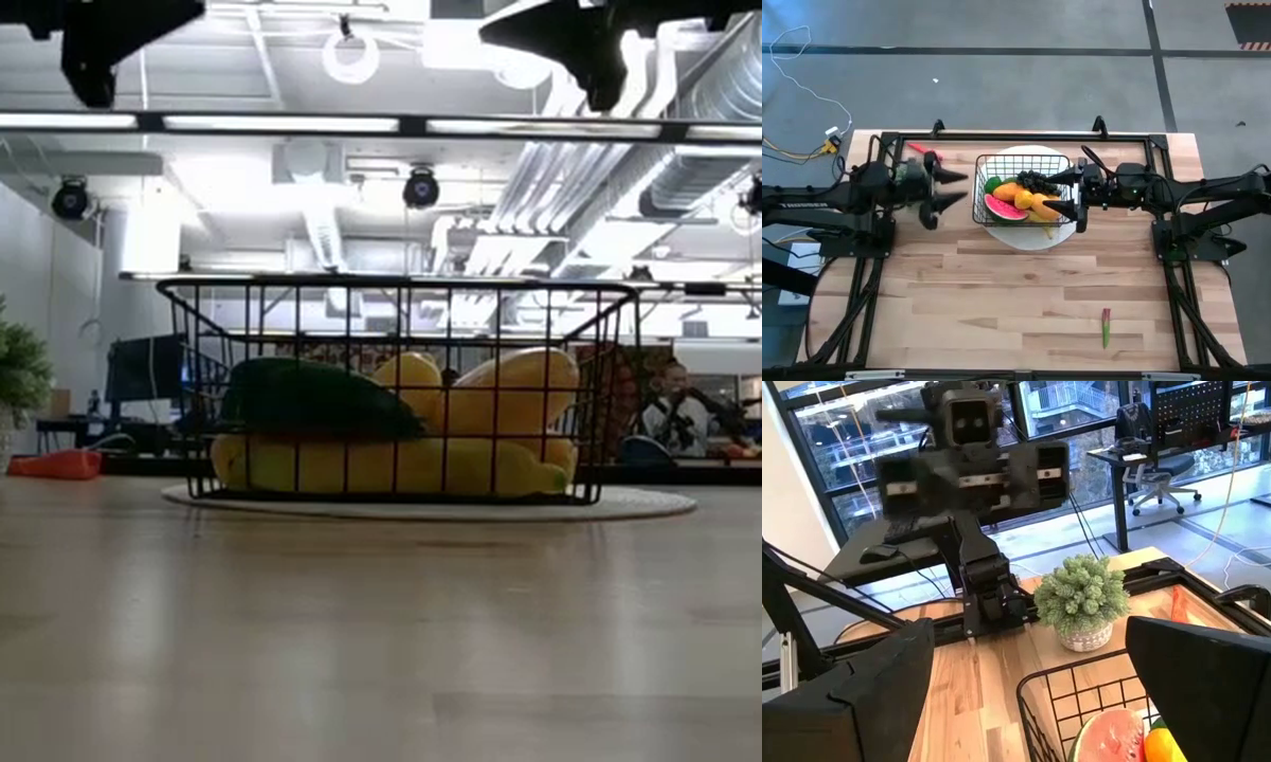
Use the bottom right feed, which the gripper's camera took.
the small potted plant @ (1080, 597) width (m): 0.135
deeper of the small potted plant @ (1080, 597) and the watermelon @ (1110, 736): small potted plant
